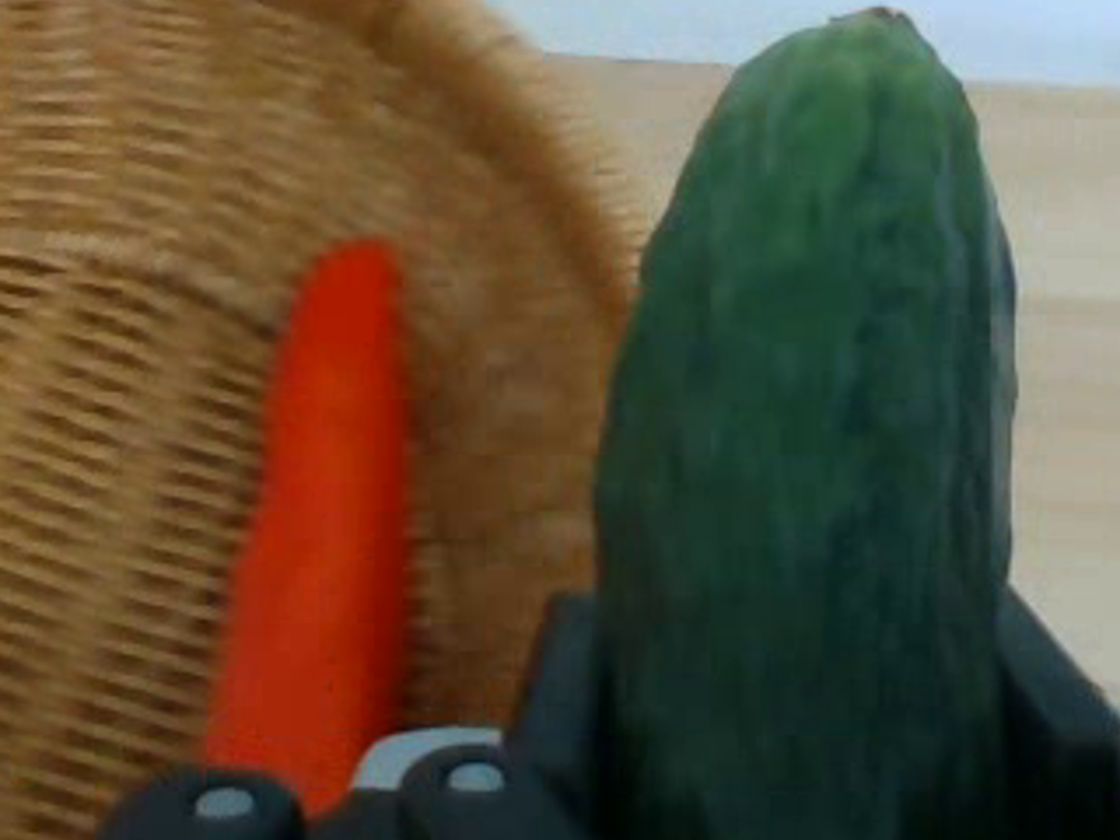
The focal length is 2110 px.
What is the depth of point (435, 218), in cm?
38.7
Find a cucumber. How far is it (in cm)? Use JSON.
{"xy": [806, 428], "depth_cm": 15.7}
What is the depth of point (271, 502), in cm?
36.3
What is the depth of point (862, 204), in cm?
16.1
